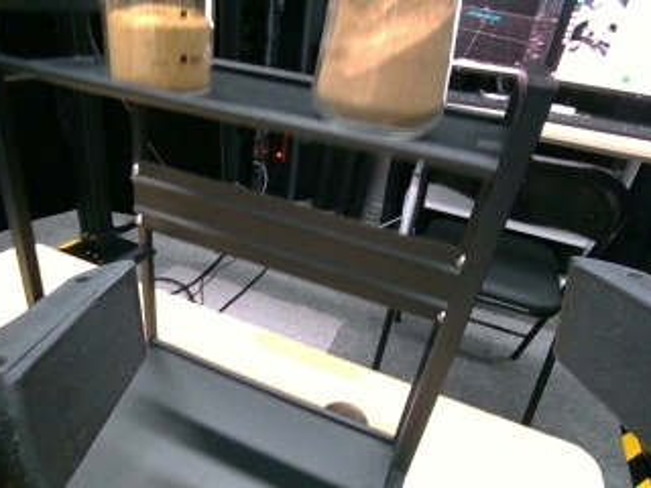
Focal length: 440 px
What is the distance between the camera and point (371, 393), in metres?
0.598 metres
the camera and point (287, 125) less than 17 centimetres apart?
no
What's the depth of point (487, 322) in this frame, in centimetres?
168.2 centimetres
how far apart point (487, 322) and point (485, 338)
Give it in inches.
3.2 inches
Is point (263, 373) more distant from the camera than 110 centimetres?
no
